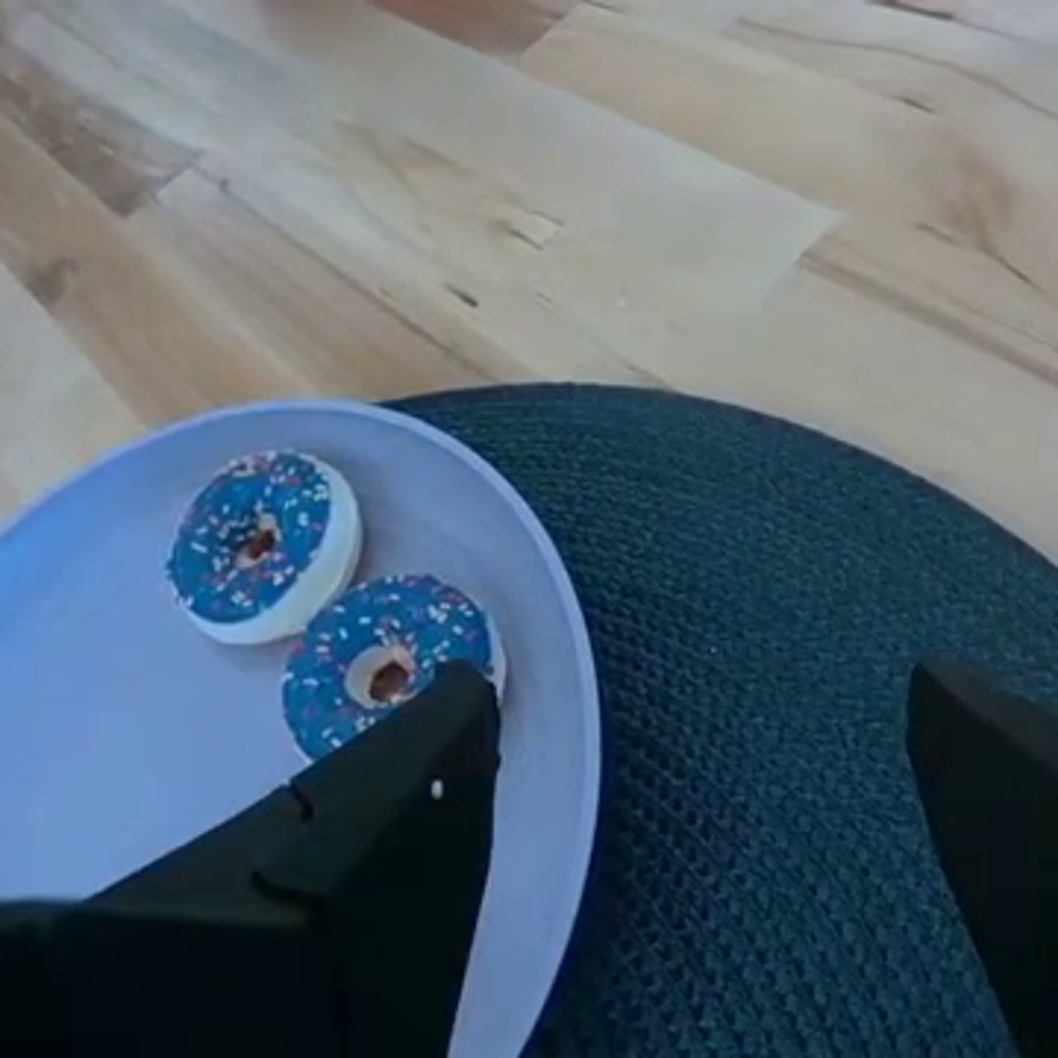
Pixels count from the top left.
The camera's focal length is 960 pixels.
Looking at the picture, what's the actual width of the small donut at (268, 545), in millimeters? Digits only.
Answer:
48
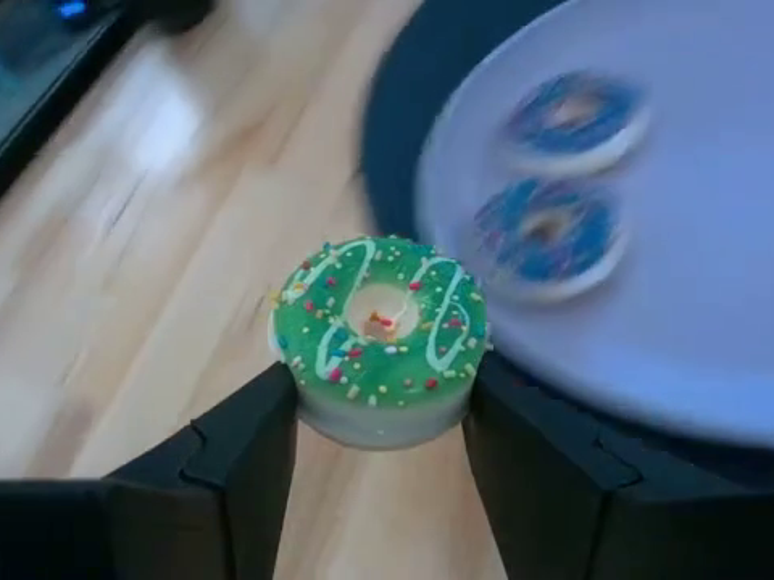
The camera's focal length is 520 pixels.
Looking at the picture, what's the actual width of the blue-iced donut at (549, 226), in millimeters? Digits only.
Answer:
46
